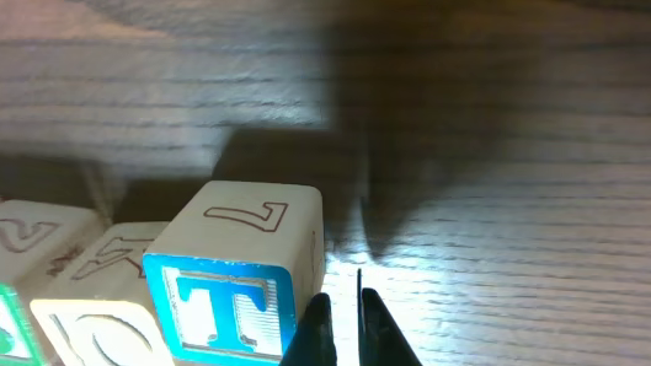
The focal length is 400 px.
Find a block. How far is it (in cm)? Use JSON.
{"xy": [234, 263], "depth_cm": 7.5}
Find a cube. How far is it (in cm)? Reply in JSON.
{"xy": [91, 310], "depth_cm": 8.5}
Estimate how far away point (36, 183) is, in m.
0.110
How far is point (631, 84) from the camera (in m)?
0.076
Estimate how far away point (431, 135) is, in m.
0.087
